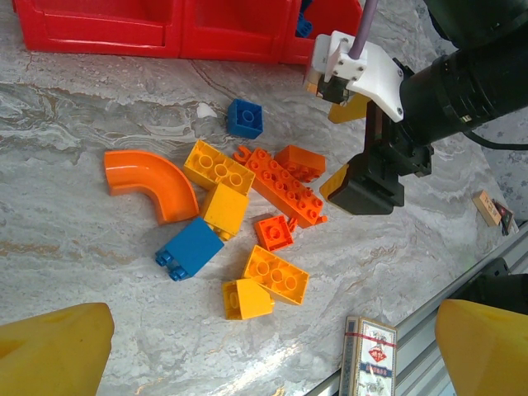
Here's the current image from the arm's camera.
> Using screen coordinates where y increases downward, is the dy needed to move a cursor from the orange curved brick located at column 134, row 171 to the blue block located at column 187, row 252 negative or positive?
Positive
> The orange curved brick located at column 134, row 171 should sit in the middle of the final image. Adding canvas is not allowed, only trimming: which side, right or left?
Right
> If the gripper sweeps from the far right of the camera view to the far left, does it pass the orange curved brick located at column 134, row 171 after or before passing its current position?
After
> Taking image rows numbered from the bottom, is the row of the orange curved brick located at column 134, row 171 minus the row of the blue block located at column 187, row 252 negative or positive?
Positive
